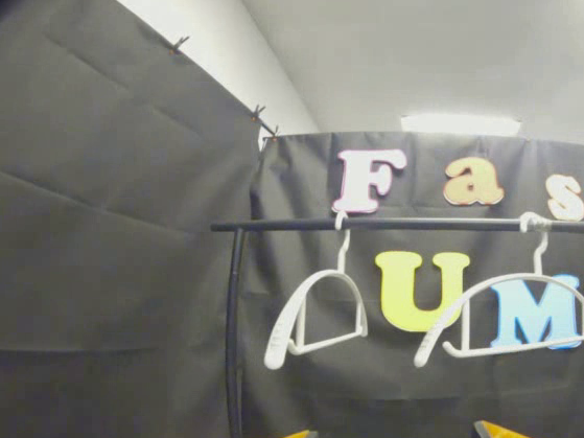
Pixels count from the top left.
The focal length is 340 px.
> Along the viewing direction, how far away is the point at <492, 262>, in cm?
94.8 cm
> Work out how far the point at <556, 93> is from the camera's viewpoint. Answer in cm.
199.9 cm
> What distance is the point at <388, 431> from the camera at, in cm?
81.3 cm
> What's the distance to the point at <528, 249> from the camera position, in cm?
90.9 cm
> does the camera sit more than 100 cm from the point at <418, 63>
yep
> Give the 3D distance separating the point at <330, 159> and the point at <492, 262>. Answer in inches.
33.6 in
